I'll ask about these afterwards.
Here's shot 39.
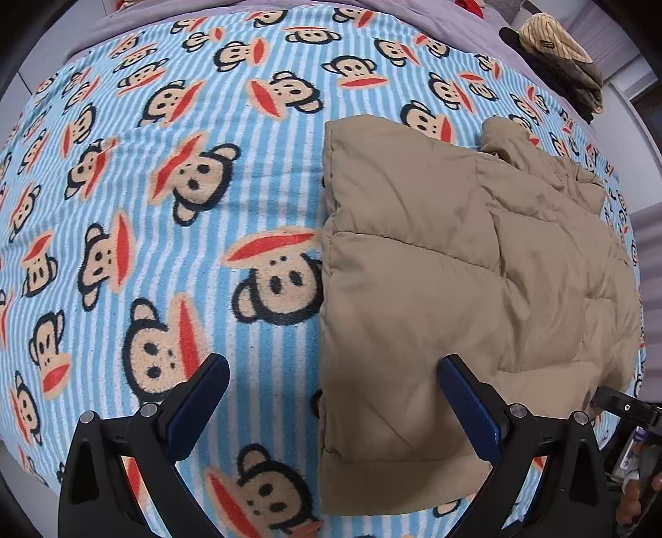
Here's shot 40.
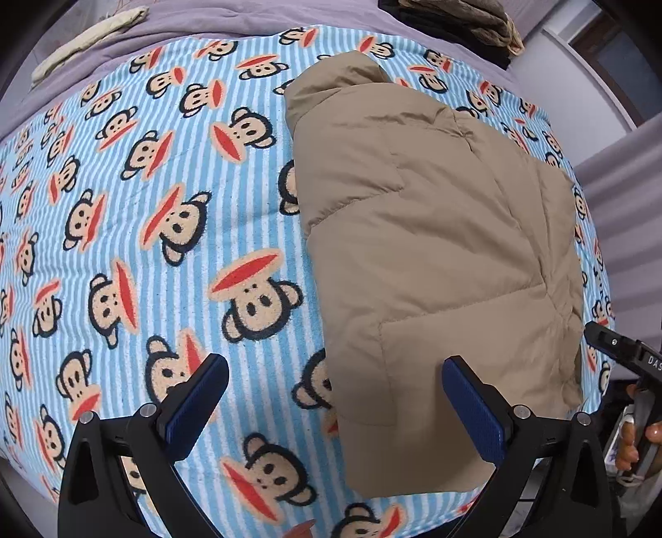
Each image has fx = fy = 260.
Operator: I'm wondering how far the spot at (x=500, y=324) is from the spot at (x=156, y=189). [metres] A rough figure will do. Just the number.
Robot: 0.33
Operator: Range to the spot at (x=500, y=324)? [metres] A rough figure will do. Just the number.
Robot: 0.13
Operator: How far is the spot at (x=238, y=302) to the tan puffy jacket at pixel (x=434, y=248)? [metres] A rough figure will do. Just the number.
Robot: 0.16
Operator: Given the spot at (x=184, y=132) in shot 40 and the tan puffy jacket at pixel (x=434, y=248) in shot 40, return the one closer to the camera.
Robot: tan puffy jacket at pixel (x=434, y=248) in shot 40
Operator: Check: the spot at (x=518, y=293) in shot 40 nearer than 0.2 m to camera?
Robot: yes
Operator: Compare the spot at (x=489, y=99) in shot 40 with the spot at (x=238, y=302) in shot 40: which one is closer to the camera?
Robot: spot at (x=238, y=302) in shot 40
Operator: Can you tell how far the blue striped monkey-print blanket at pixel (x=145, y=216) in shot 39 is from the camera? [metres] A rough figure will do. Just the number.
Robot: 0.16
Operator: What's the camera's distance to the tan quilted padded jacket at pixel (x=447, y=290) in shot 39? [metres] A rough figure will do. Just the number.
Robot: 0.12
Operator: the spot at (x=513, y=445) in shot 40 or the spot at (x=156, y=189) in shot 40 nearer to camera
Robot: spot at (x=513, y=445) in shot 40
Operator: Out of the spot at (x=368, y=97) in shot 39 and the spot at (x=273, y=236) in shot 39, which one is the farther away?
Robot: spot at (x=368, y=97) in shot 39
